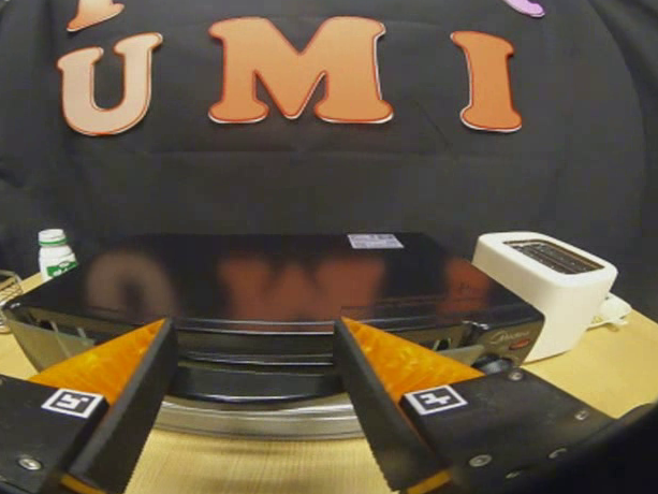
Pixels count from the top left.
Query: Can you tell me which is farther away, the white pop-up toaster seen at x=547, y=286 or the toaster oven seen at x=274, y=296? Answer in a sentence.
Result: Of the white pop-up toaster seen at x=547, y=286 and the toaster oven seen at x=274, y=296, the one with the larger depth is the white pop-up toaster.
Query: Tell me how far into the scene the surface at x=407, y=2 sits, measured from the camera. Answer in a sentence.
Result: The surface at x=407, y=2 sits 21.2 inches from the camera.
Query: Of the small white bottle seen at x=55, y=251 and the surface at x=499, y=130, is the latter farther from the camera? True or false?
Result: true
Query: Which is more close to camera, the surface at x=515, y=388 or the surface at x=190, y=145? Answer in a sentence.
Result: The surface at x=515, y=388 and the surface at x=190, y=145 differ in depth, and the closer of them is the surface at x=515, y=388.
